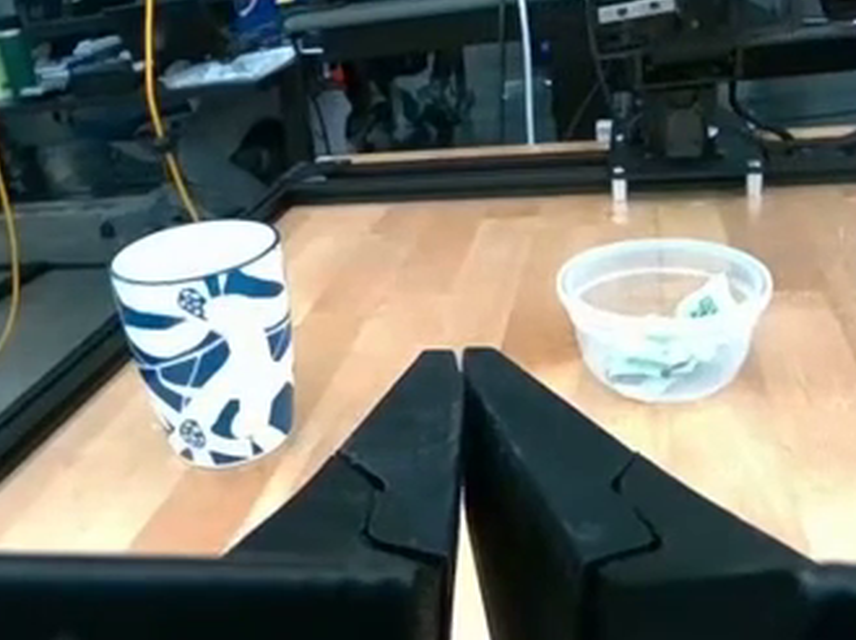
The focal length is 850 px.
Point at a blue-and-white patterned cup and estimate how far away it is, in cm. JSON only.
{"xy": [201, 292], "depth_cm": 38.3}
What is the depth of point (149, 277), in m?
0.39
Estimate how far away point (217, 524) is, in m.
0.38
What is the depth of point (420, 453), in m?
0.07
